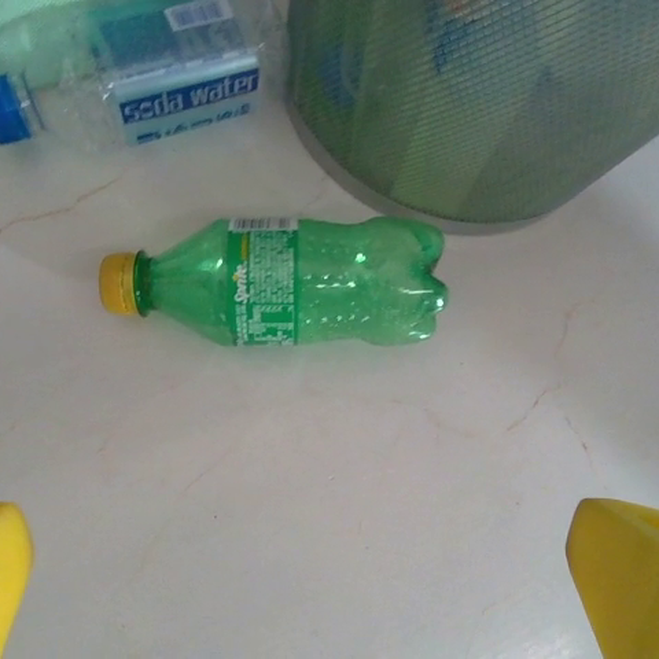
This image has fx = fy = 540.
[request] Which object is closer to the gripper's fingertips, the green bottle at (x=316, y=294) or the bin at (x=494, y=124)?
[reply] the green bottle
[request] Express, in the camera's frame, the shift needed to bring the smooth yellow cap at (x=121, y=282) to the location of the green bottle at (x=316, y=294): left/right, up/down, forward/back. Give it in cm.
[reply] right by 9.0 cm; down by 0.7 cm; back by 1.4 cm
